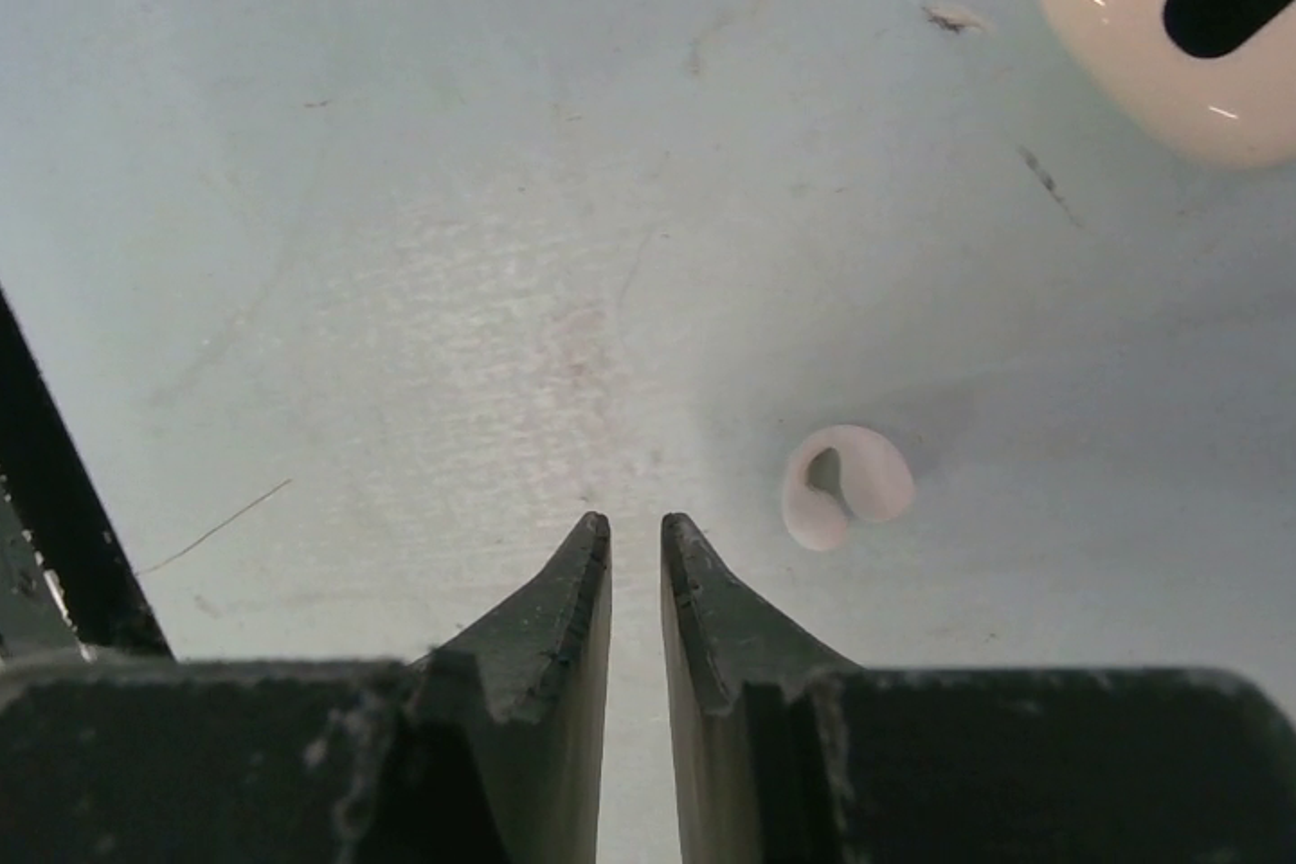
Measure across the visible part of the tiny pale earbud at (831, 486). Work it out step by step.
Actual size ≈ 2.8 cm
Edges: (782, 512), (899, 452)
Apparent size = sqrt((899 - 782)^2 + (512 - 452)^2) = 131 px
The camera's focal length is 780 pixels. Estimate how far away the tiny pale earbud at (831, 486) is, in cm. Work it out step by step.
Distance from the camera = focal length * actual size / apparent size = 780 * 2.8 / 131 = 16.7 cm
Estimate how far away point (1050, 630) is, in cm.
16.2
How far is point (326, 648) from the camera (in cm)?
22.7
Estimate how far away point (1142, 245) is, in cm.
13.3
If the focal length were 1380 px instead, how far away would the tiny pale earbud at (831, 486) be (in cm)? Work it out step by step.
Distance from the camera = focal length * actual size / apparent size = 1380 * 2.8 / 131 = 29.5 cm
